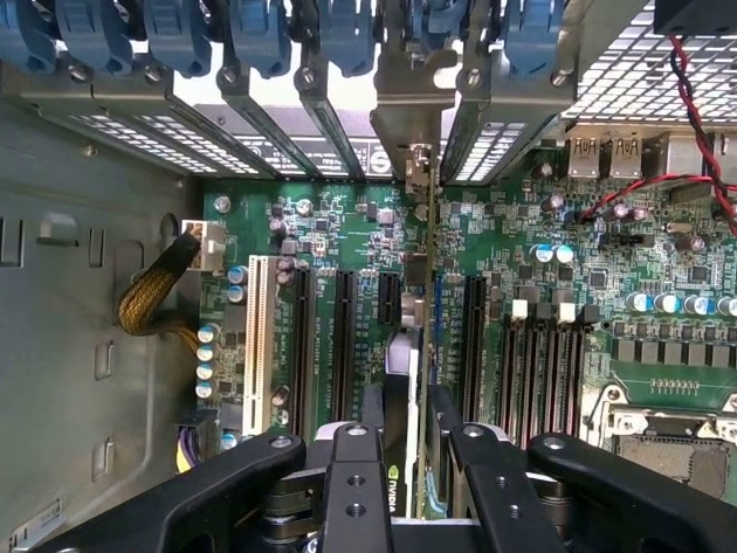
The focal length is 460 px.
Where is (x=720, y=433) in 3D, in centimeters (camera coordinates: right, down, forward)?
(16.2, 7.2, 20.9)

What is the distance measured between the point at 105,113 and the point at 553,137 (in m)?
0.167

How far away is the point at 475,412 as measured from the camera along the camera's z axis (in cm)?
21.7

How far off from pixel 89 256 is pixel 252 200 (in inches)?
3.33

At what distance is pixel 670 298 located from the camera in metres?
0.207

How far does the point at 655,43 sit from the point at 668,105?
5.2cm

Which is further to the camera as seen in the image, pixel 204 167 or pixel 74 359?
pixel 204 167

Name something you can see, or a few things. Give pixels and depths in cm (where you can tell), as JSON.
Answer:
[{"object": "gpu", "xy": [399, 382]}, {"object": "CPU socket", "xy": [680, 434], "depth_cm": 21.3}]

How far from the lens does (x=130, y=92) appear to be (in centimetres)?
12.0

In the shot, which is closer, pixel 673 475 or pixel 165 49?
pixel 165 49

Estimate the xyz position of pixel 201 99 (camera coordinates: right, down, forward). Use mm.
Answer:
(-46, -49, 126)

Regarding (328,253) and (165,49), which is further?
(328,253)

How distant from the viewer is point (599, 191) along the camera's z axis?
0.215 metres

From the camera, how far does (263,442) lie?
0.346 ft

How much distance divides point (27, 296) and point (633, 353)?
0.239 m

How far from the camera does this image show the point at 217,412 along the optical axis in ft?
0.757

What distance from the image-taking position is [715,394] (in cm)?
21.2

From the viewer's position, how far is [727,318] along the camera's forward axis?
0.694 ft
